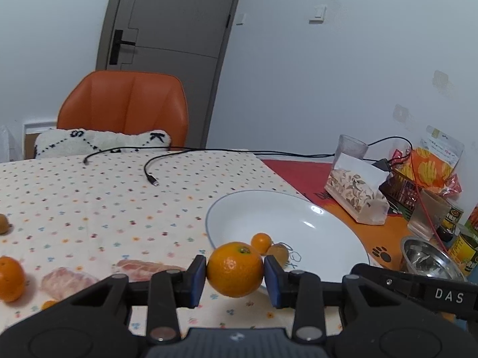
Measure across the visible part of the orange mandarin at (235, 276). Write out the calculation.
Physical span ≈ 3.4 cm
Edges: (235, 241), (235, 298)
Span in the image = 298 - 241 = 57 px
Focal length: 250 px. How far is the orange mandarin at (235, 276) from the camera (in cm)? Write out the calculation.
Distance from the camera = focal length · physical span / span in the image = 250 · 3.4 / 57 = 14.9 cm
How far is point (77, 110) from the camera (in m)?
0.683
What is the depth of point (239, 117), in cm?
152.1
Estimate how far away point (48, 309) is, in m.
0.057
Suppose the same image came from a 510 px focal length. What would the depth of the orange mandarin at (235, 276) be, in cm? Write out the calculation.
Distance from the camera = focal length · physical span / span in the image = 510 · 3.4 / 57 = 30.4 cm
